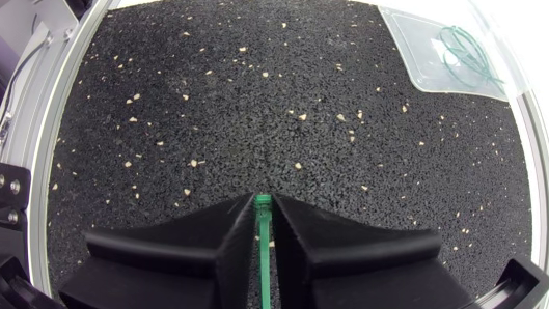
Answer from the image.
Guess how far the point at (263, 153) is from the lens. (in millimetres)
174 mm
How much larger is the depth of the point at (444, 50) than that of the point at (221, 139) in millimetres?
51 mm
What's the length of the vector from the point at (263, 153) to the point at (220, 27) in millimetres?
139 mm
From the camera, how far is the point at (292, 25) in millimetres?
214 mm
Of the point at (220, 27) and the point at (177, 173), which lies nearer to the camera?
the point at (177, 173)
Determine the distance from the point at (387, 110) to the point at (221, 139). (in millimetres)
146 mm
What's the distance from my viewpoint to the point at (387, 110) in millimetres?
193 mm
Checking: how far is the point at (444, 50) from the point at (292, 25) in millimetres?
206 mm
